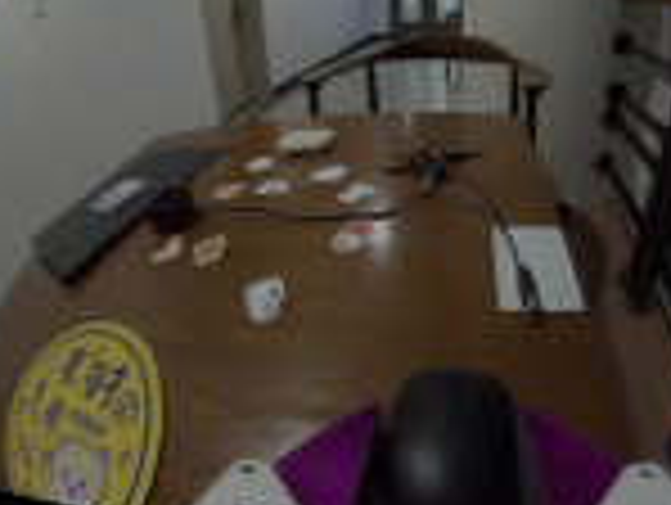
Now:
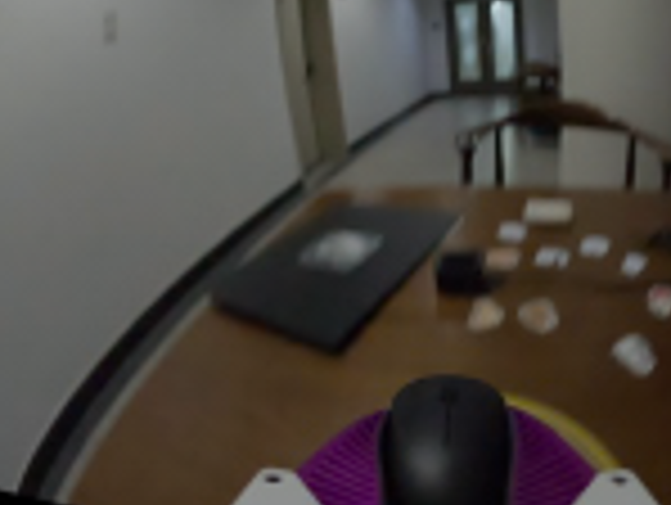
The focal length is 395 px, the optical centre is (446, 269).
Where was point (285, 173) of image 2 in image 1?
[202, 119]
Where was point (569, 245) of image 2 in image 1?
[299, 175]
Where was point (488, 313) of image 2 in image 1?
[175, 246]
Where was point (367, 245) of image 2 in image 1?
[137, 186]
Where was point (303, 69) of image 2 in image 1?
[230, 17]
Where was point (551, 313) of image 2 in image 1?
[220, 246]
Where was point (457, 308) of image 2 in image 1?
[157, 243]
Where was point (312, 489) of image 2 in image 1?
on the gripper
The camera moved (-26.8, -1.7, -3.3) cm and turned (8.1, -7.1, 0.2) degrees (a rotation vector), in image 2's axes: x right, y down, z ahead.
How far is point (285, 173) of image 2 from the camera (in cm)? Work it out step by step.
Same point in image 1: (202, 119)
Lens distortion: too large to triangulate
Estimated depth ~ 264.2 cm
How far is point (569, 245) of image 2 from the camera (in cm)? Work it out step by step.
Same point in image 1: (299, 175)
Lens distortion: too large to triangulate
Estimated depth ~ 49.0 cm
